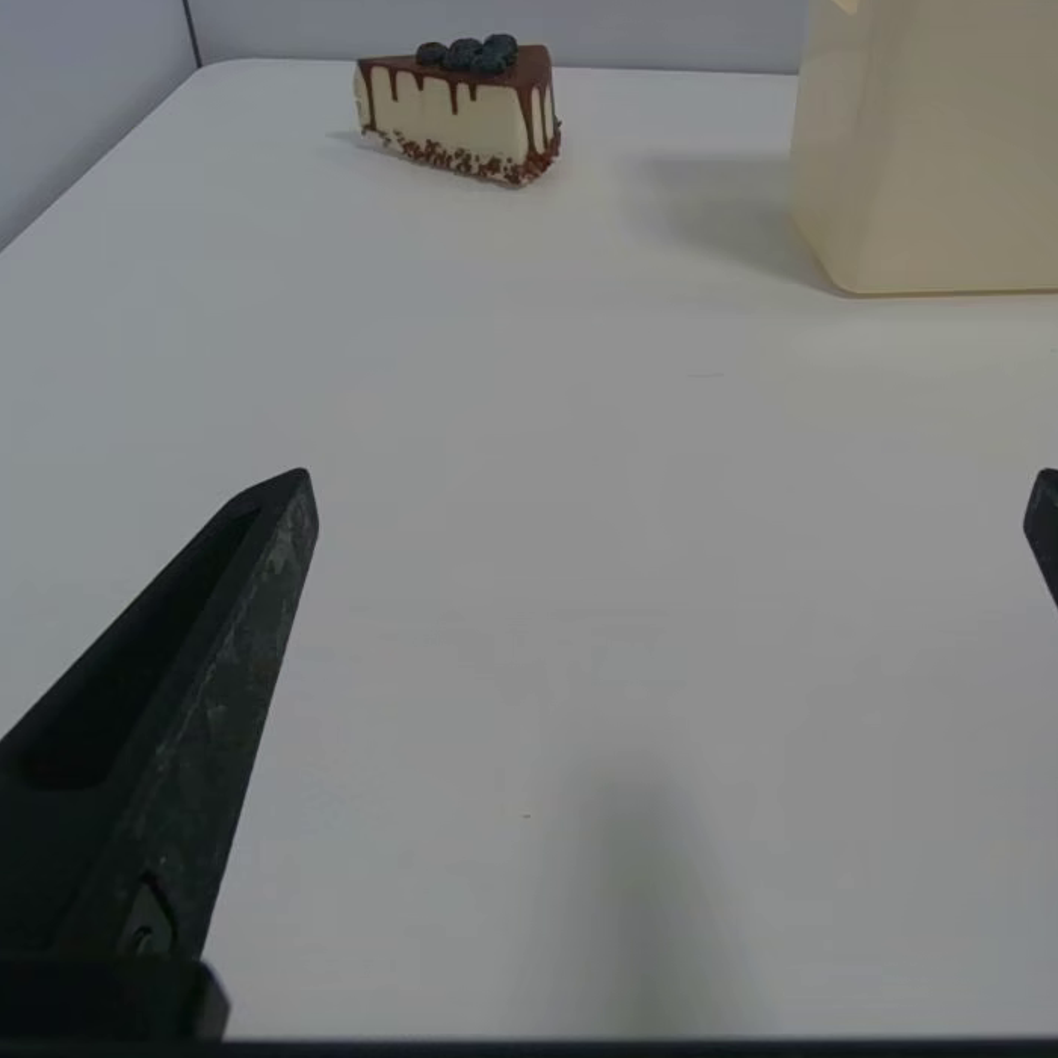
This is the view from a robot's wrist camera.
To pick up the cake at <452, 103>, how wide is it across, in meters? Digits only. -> 0.055
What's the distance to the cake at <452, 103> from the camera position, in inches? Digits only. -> 17.3
